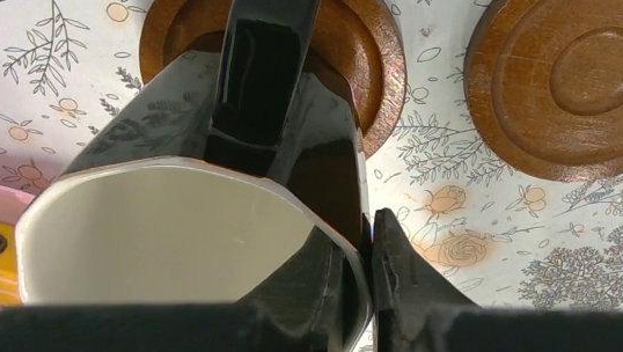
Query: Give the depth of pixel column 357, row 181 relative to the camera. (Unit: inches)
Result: 5.2
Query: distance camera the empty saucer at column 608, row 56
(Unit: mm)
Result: 189
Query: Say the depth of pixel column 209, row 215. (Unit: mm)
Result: 159
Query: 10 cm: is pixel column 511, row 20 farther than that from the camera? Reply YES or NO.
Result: YES
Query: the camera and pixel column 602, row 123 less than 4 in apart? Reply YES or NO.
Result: NO
